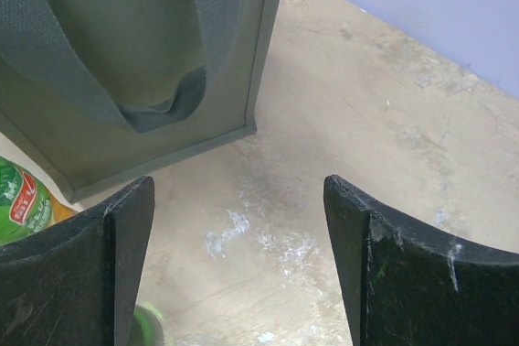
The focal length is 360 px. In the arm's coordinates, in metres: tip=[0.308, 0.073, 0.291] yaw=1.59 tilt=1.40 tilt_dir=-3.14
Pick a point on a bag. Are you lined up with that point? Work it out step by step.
Bag: pixel (109, 43)
Spot straight below the gripper: (223, 280)
Offset right in the image ~ -0.085 m
Offset up in the image ~ 0.119 m
Image right, in the arm's axes = (cos(yaw), sin(yaw)) = (cos(1.59), sin(1.59)) = (-0.019, 1.000)
Image up, in the arm's axes = (-sin(yaw), cos(yaw)) = (-1.000, -0.019)
Move = offset right * image right + offset up * image up = -0.085 * (-0.019, 1.000) + 0.119 * (-1.000, -0.019) = (-0.117, -0.087) m
New position = tip + move = (0.308, 0.073) + (-0.117, -0.087) = (0.191, -0.014) m
Distance to move = sqrt((-0.117)**2 + (-0.087)**2) = 0.146 m
Lined up (within 0.02 m)? 0.146 >= 0.02, so no
